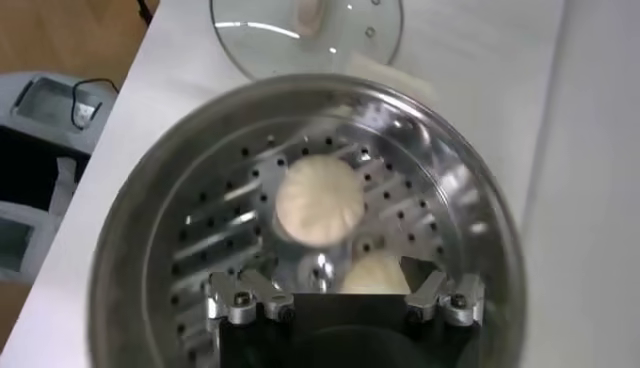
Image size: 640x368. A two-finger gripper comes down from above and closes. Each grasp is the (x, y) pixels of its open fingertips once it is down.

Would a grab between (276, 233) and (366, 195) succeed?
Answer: Yes

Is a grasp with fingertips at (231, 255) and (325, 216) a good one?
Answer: No

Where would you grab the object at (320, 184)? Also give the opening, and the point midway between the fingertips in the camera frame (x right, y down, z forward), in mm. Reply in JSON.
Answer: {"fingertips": [[281, 165], [354, 238]], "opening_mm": 90, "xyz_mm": [-5, 14, 286]}

